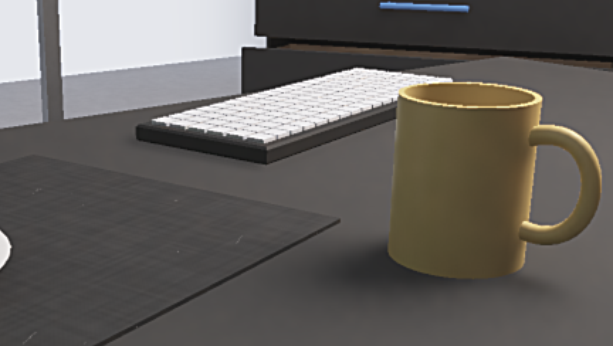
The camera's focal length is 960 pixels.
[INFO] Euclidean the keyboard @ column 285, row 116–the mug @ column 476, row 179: 13.1 inches
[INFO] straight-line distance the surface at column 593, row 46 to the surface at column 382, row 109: 43.7 inches
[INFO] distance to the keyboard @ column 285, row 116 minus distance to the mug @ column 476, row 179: 12.3 inches
